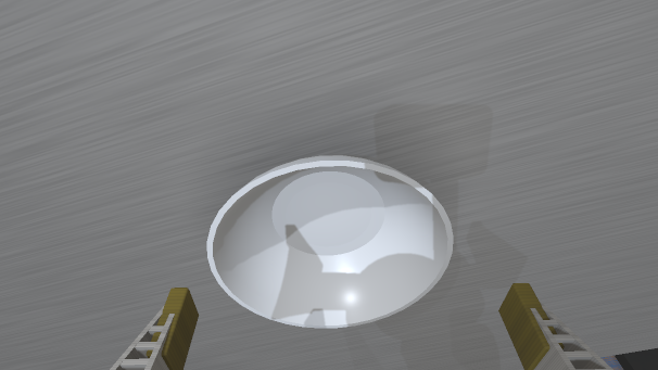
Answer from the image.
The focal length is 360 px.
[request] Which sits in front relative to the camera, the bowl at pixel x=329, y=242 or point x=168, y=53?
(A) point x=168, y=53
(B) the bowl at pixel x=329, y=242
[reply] A
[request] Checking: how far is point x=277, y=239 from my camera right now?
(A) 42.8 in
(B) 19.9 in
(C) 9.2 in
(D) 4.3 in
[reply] C
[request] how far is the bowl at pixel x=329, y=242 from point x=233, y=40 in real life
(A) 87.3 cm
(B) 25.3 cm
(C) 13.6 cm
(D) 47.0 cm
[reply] C
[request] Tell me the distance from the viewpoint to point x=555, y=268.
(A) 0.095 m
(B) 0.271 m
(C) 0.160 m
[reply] B
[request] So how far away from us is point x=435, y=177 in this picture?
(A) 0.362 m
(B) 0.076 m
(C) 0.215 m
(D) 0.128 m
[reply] C
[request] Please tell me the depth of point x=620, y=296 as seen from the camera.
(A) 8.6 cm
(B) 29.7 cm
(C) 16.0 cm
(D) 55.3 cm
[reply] B
